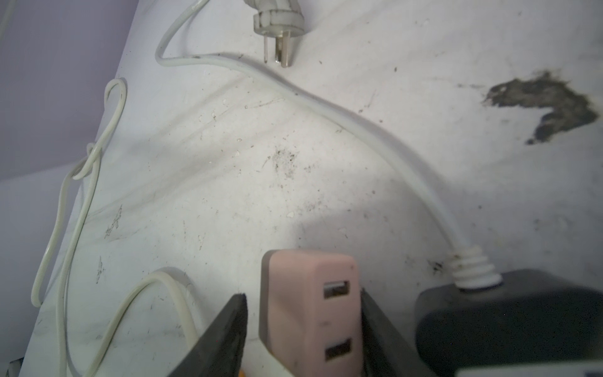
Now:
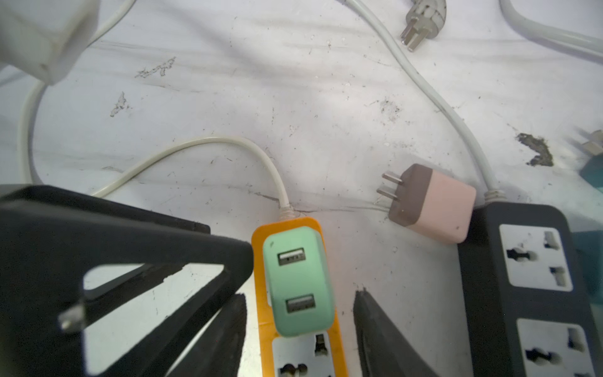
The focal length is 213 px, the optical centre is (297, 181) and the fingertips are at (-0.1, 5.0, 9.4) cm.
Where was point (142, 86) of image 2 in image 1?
[108, 245]
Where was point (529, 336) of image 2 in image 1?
out of view
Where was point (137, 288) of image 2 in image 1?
out of view
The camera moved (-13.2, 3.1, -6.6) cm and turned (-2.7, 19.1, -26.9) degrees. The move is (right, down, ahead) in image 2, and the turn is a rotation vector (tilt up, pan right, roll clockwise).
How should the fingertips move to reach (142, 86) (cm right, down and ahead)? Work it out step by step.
Same point in image 1: (108, 245)
Lens distortion: small
Corrected for the turn = (108, 245) rotated by (2.7, -19.1, 26.9) degrees = (-93, 102)
Shift in x = -93 - 142 = -235 px
Pixels from centre = -93 - 297 = -390 px
Depth = (focal length · move right - pixels from centre · move ahead) / shift = (213 · (-13.2) - (-390) · (-6.6)) / (-235) = (-2811.6 - 2574) / (-235) = -5385.6 / (-235) = 22.9 cm
Right of the camera ≈ -16.8 cm
Down from the camera ≈ -9.6 cm
From the fingertips = (right, down, depth) - fingertips = (-16.8, -9.6, 22.9) - (-0.1, 5.0, 9.4) = (-16.7, -14.6, 13.5) cm
Between the fingers? no
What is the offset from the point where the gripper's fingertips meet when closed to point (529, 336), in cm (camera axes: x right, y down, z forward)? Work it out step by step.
Same point in image 1: out of view, so can't triangulate
Depth by eye ≈ 11.6 cm
Right of the camera ≈ 12.7 cm
Down from the camera ≈ 7.9 cm
From the fingertips = (right, down, depth) - fingertips = (12.7, 7.9, 11.6) - (-0.1, 5.0, 9.4) = (12.8, 2.9, 2.2) cm
Between the fingers? no
